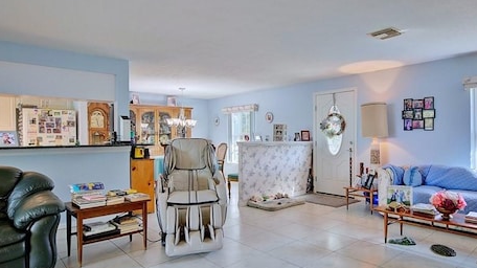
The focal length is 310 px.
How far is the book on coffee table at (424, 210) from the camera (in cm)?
324.1
